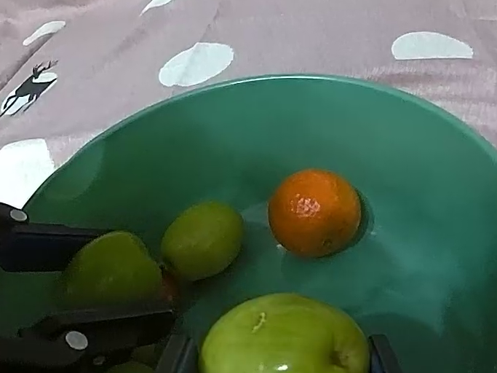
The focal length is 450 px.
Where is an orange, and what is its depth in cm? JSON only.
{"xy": [315, 207], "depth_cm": 20.3}
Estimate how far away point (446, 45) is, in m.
0.337
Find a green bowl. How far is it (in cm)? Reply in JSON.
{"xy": [448, 269], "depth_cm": 18.7}
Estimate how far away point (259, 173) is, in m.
0.230
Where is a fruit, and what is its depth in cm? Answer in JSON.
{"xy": [201, 240], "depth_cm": 21.0}
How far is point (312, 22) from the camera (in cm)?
38.6
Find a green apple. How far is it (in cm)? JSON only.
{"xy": [282, 362], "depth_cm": 9.7}
